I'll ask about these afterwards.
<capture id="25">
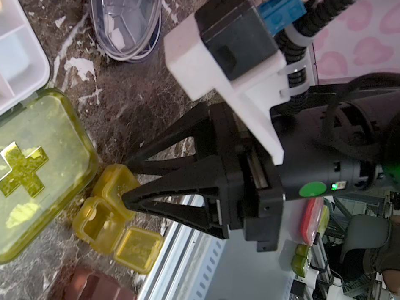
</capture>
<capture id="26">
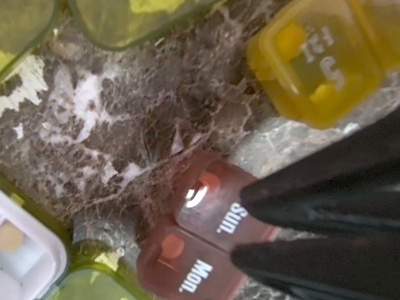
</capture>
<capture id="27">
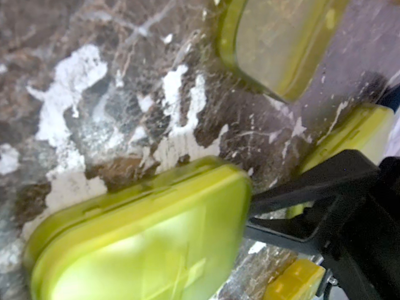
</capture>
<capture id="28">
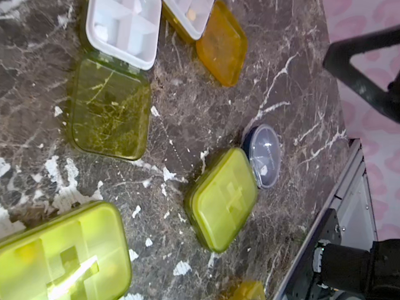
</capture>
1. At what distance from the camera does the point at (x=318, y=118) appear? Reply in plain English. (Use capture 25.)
Approximately 8.3 inches.
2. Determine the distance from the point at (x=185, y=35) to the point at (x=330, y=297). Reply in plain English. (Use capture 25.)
Looks like 40.4 inches.
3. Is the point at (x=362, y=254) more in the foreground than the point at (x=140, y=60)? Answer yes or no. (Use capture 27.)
No.
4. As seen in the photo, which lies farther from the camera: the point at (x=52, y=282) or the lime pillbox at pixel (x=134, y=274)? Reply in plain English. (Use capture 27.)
The lime pillbox at pixel (x=134, y=274) is further away.
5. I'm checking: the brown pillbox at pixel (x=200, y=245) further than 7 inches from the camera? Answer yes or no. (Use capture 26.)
No.
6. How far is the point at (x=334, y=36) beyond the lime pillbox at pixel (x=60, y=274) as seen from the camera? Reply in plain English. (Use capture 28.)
I'd say 20.6 inches.
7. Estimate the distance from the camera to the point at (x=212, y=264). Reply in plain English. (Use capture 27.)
About 5.1 inches from the camera.
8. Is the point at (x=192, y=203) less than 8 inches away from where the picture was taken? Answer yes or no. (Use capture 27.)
Yes.
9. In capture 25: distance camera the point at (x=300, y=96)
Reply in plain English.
Somewhere near 7.4 inches.
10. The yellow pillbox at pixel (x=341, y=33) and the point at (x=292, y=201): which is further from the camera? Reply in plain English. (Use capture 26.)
The yellow pillbox at pixel (x=341, y=33) is farther.
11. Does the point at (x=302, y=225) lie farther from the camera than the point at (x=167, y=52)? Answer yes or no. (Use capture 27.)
Yes.
